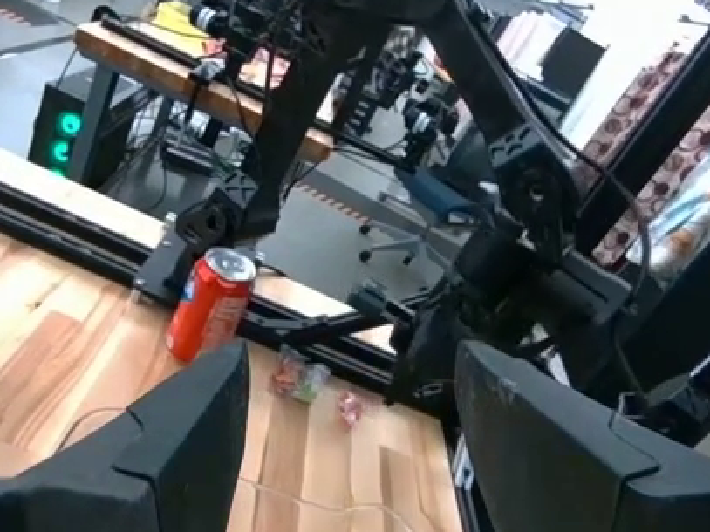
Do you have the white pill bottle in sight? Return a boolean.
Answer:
False
